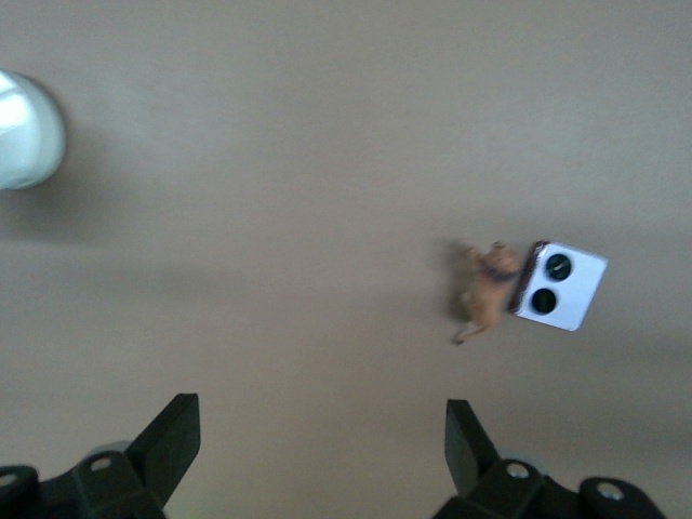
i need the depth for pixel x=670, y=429 I'd say 505 mm.
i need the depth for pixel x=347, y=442 I'd say 500 mm.
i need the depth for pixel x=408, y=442 I'd say 502 mm.
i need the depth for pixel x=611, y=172 I'd say 438 mm.
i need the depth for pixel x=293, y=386 I'd say 484 mm.
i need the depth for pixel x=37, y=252 I'd say 446 mm.
